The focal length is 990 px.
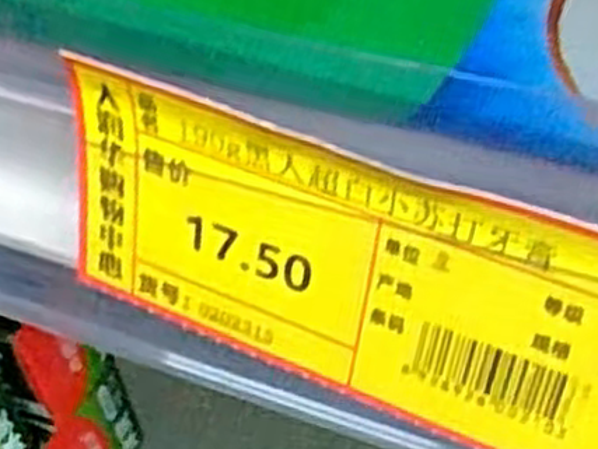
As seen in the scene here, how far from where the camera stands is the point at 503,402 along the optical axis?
0.436ft

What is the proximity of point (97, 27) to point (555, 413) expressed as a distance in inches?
3.12

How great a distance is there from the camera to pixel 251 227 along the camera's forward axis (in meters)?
0.141

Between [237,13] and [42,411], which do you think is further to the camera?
[42,411]

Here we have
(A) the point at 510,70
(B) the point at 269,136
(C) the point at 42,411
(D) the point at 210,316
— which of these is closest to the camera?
(A) the point at 510,70

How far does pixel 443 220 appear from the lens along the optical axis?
0.410ft

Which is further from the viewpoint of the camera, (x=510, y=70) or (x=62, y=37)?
(x=62, y=37)

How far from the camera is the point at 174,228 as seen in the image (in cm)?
14.8

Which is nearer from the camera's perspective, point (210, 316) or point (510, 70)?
point (510, 70)

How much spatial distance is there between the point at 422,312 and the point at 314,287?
0.65 inches

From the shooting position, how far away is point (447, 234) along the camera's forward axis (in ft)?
0.413

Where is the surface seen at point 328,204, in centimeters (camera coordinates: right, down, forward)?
(0.4, -0.3, 13.3)

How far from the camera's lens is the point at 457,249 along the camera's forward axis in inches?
4.98

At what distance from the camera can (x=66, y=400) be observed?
34.0cm

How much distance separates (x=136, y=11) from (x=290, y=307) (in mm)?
46

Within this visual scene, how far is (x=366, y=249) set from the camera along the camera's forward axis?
0.438ft

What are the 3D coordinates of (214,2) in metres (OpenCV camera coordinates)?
(-0.010, -0.027, 0.124)

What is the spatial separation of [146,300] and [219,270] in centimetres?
1.6

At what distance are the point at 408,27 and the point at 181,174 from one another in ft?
0.146

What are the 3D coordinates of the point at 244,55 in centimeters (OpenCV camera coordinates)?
(-0.7, -2.1, 12.7)

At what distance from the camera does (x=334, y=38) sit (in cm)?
11.8

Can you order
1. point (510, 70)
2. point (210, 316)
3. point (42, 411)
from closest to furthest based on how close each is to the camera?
point (510, 70)
point (210, 316)
point (42, 411)
